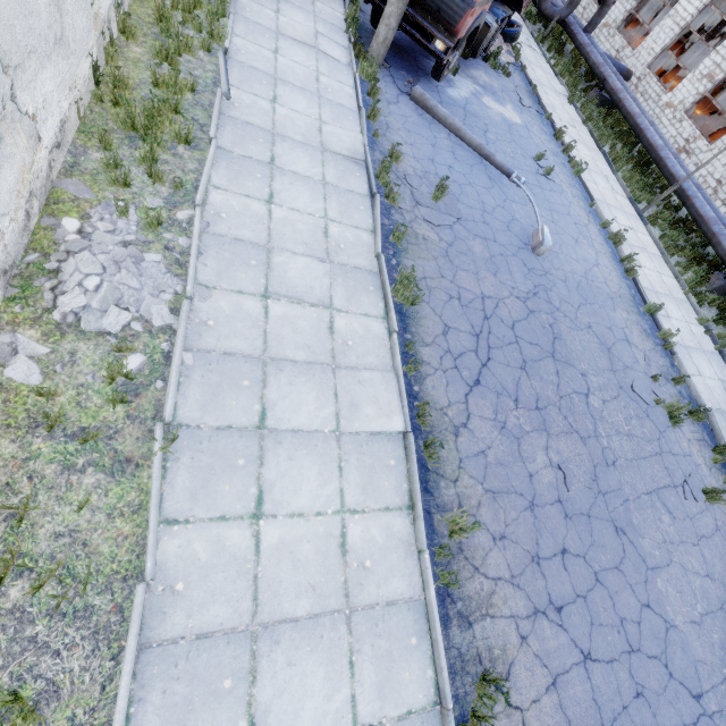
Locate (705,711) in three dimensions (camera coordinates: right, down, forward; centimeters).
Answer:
(502, 512, 532)

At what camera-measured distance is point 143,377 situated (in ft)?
13.7

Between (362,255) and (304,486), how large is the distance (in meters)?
4.16

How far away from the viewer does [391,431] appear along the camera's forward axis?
5227 mm

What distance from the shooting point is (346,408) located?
5.06 meters

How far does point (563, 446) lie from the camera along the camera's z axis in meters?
6.58

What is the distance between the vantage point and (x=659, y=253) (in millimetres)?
13242

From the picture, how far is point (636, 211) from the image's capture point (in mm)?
14180

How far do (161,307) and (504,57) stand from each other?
19.2 metres

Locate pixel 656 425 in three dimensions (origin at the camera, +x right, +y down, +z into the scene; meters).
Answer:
(6.57, 1.41, 8.13)

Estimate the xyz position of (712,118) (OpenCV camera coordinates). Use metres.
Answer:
(19.57, -13.67, 20.30)

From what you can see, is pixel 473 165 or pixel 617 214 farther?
pixel 617 214

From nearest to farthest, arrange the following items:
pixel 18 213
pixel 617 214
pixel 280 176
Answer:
1. pixel 18 213
2. pixel 280 176
3. pixel 617 214

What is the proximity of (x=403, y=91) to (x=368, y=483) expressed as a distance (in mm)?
10794

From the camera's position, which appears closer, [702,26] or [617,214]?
[617,214]

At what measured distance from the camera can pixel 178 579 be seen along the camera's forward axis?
11.5 feet

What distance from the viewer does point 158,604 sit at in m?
3.37

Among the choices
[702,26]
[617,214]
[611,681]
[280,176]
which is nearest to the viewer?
[611,681]

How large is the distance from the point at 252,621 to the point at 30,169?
18.1ft

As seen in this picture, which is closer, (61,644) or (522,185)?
(61,644)

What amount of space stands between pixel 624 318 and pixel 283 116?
982cm

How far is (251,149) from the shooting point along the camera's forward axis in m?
6.64

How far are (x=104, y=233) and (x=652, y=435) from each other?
422 inches
